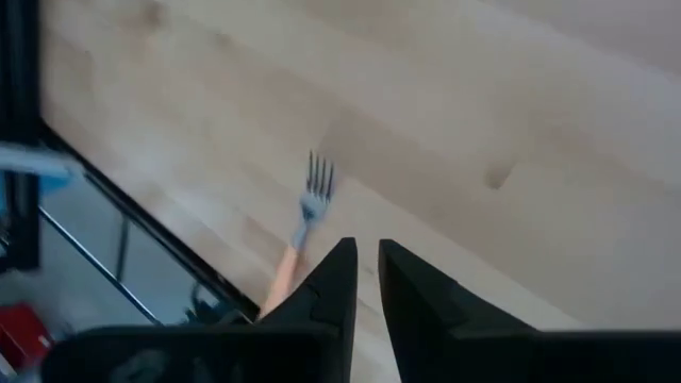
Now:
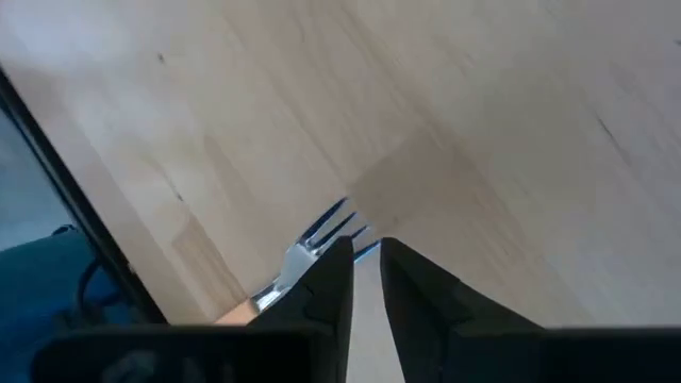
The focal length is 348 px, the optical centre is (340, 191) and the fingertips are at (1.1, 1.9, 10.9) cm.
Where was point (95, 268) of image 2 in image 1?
[198, 287]
